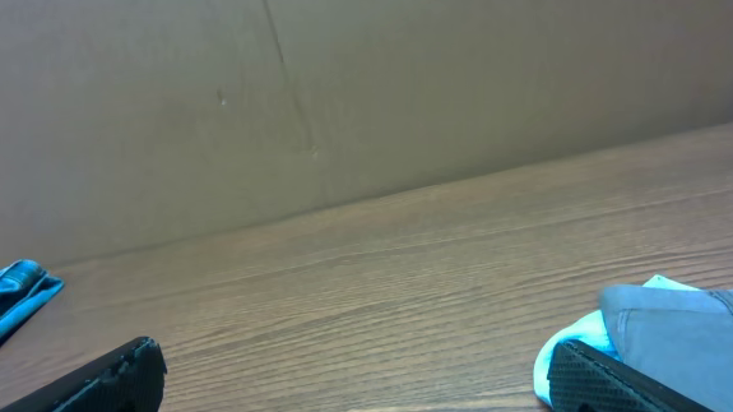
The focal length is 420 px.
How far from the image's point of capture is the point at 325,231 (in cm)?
58.3

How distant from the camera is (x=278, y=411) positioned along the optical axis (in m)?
0.323

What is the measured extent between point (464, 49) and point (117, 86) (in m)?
0.476

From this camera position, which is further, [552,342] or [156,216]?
[156,216]

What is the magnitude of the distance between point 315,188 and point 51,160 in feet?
1.361

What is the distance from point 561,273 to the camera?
383 millimetres

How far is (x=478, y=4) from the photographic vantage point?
0.513 metres

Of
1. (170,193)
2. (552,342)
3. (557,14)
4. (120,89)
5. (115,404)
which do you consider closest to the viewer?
(115,404)

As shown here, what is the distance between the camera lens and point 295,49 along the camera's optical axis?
1.768 feet

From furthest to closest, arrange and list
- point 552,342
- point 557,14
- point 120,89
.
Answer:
point 120,89, point 557,14, point 552,342

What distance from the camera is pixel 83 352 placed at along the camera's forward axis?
18.22 inches

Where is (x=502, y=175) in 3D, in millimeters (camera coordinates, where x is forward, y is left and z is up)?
(596, -194, 44)

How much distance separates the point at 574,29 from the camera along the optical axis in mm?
527

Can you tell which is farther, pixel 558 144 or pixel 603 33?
pixel 558 144

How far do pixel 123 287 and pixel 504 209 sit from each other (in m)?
0.542

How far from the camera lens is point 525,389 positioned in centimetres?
28.7

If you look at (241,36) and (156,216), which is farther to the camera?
(156,216)

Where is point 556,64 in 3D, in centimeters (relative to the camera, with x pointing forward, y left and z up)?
(54.7, -24.9, 18.6)

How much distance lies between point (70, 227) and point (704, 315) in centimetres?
84.1

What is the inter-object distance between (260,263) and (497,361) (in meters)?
0.340

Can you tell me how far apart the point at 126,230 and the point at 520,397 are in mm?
661

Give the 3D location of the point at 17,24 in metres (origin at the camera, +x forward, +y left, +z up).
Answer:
(0.528, 0.459, 0.238)

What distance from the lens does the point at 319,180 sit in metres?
0.634
